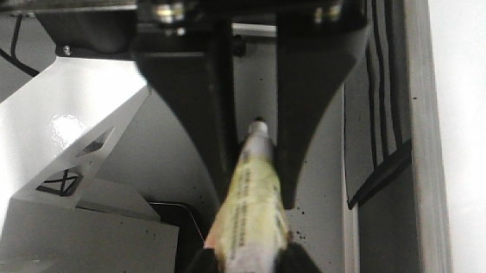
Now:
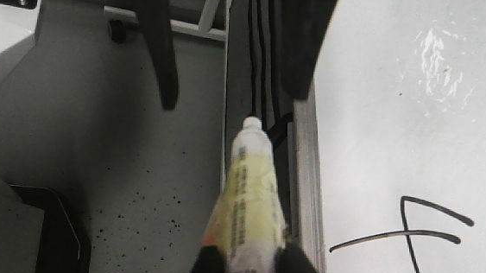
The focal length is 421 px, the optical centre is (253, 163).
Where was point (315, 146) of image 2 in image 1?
[442, 197]
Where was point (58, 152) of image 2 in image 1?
[190, 167]
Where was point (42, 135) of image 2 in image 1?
[176, 152]
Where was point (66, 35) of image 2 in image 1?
hidden
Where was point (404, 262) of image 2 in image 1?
out of view
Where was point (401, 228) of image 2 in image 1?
out of view
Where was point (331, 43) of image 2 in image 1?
[459, 67]
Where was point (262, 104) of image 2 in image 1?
[382, 125]
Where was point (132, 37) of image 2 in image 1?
[251, 49]
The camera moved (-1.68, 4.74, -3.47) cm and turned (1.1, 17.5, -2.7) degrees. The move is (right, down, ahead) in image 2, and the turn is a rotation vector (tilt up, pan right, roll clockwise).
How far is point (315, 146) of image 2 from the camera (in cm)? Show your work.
In image 1: (442, 197)
Lens distortion: small
Corrected for the turn = (442, 197) rotated by (-1.1, -17.5, 2.7) degrees = (301, 207)
Parallax in y = 207 - 146 = 61 px
Pixels from centre = 207 - 163 = 44 px
Depth = (focal length · move down - pixels from centre · move ahead) / parallax = (421 · 4.74 - 44 · (-3.47)) / 61 = (1995.54 - (-152.68)) / 61 = 2148.22 / 61 = 35.2 cm
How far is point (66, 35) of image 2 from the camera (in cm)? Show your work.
In image 1: hidden, so can't triangulate
Depth by eye ≈ 125.0 cm
